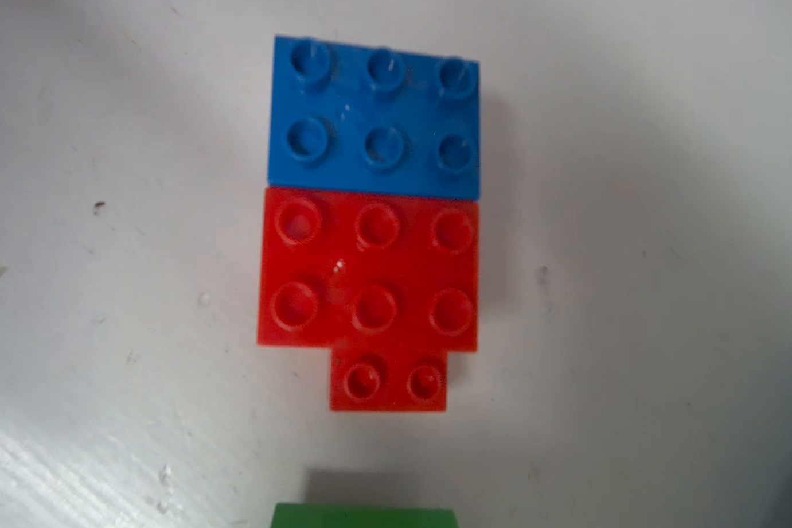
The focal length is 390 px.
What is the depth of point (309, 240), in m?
0.08
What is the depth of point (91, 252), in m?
0.10
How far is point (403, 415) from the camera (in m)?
0.12
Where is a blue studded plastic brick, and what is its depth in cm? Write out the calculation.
Location: (375, 115)
Edges: (272, 110), (479, 126)
Span in the image = √((479 − 272)² + (126 − 110)²) = 208 px
Actual span ≈ 4.5 cm
Depth = focal length × actual span / span in the image = 390 × 4.5 / 208 = 8.4 cm
